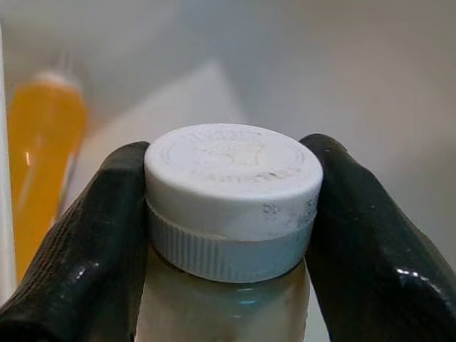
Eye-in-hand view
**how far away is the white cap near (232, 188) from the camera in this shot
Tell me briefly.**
From where the picture was taken, the white cap near (232, 188) is about 6.6cm away.

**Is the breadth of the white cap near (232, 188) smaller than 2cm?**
No

